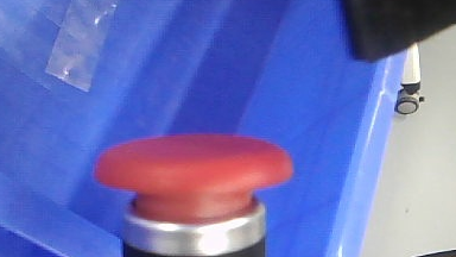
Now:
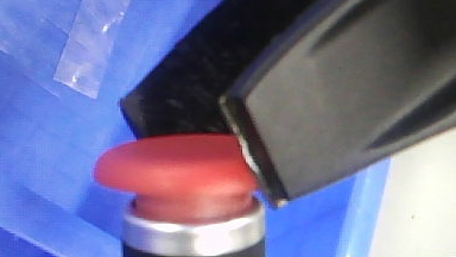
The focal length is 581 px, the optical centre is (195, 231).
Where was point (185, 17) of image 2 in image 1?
[178, 9]
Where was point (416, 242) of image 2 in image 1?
[410, 235]
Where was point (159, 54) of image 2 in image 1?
[152, 46]
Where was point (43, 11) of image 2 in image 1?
[34, 3]
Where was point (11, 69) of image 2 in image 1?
[2, 62]
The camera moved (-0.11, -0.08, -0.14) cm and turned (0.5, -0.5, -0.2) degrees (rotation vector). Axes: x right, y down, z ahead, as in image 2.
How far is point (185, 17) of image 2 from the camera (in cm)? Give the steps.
Match in image 1: (178, 9)
Lens distortion: small
With the camera's turn undone = (178, 9) rotated by (-0.5, 0.5, 0.2) degrees = (184, 15)
Parallax in y = 15 − 17 = -2 px, too small to triangulate
Depth ≈ 45.7 cm
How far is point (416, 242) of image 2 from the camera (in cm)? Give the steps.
Match in image 1: (410, 235)
Lens distortion: small
With the camera's turn undone = (410, 235) rotated by (-0.5, 0.5, 0.2) degrees = (416, 241)
Parallax in y = 241 − 242 = -1 px, too small to triangulate
Depth ≈ 156.2 cm
